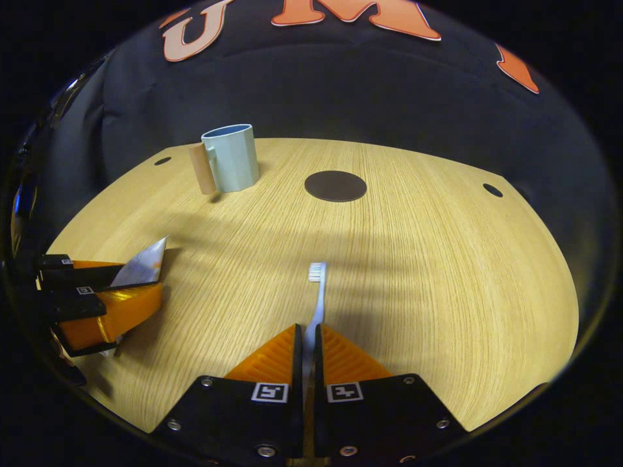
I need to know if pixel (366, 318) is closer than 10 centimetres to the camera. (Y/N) N
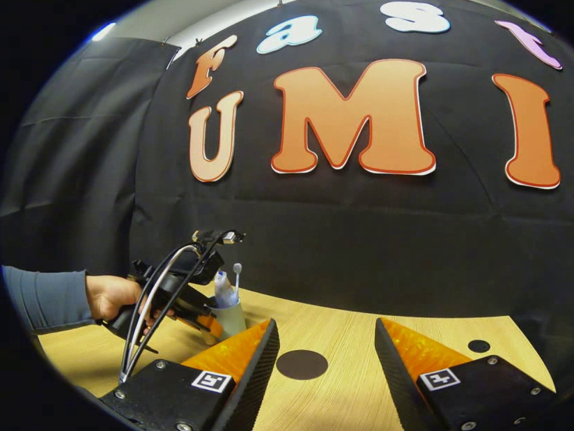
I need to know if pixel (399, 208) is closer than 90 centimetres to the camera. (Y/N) Y
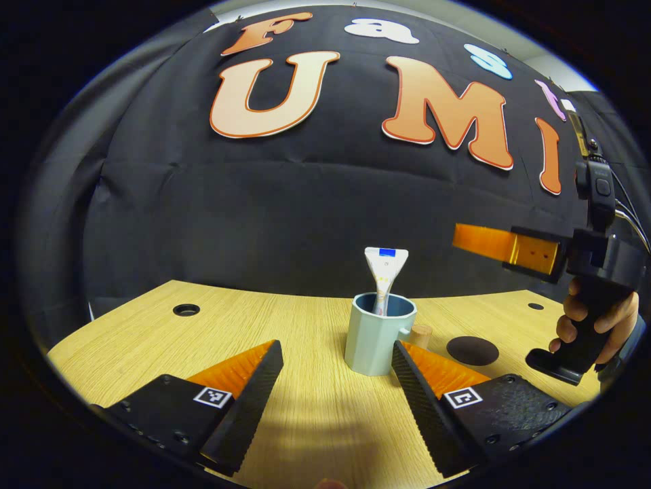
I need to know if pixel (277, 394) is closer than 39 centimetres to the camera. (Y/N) Y
